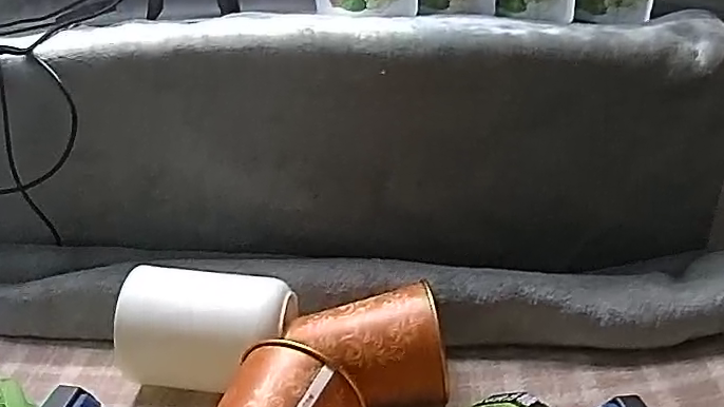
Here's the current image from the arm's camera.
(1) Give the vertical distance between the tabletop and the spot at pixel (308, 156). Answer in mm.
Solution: About 114 mm.
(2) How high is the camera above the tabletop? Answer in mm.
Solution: About 254 mm.
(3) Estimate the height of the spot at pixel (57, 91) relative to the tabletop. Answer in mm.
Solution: About 167 mm.
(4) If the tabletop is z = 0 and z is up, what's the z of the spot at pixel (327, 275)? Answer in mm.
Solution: About 48 mm.
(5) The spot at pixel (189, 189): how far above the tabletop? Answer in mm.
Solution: About 92 mm.
